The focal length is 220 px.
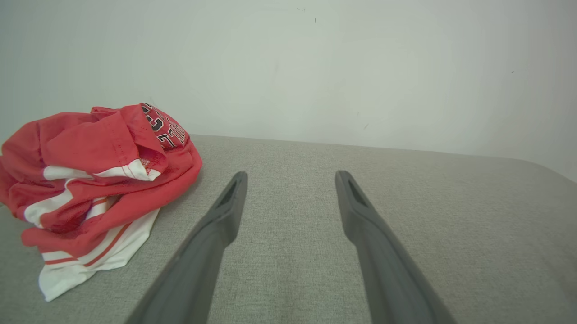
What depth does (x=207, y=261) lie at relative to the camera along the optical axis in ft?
0.222

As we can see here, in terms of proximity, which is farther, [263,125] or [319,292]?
[263,125]

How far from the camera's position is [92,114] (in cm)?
23.8

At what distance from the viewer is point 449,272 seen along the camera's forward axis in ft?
0.700

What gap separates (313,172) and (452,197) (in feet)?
0.693

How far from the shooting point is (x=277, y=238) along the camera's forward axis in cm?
22.8

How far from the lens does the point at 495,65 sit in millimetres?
550

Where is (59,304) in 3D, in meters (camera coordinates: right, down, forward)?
(-0.185, 0.108, 0.162)

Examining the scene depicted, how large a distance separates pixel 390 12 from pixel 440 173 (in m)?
0.394

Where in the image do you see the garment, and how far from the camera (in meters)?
(89, 180), 0.202 meters

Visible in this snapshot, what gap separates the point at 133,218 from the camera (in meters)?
0.199

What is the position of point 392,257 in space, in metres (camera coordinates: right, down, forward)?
(0.032, 0.026, 0.065)

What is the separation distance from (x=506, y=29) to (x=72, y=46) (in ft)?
3.540

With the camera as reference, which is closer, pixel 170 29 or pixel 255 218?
pixel 255 218

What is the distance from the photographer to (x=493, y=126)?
63.1 centimetres

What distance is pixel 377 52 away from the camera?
0.531 m

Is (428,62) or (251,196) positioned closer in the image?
(251,196)

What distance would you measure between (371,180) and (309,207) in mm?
127
